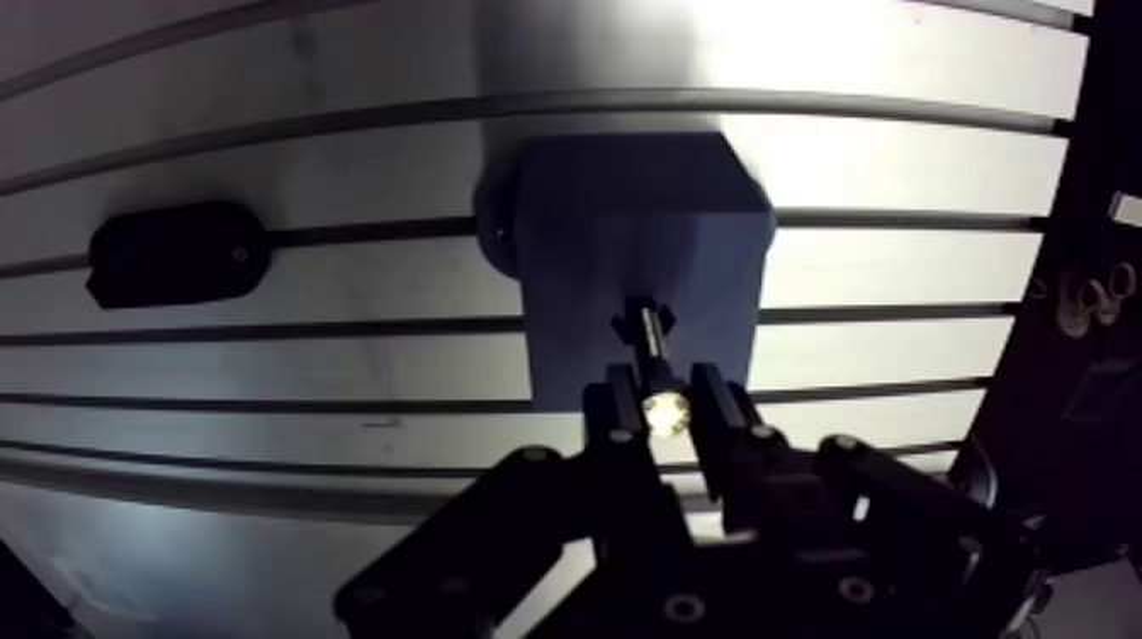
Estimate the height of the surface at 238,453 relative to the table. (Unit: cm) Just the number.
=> 0.0
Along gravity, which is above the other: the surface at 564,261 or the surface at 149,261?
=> surface at 564,261
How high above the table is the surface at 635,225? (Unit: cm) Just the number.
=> 6.9
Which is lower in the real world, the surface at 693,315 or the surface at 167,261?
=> surface at 167,261
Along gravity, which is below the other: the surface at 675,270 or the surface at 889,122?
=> surface at 889,122
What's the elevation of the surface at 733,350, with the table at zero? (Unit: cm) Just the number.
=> 7.0
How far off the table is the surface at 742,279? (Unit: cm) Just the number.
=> 7.0
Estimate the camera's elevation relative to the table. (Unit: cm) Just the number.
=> 23.6
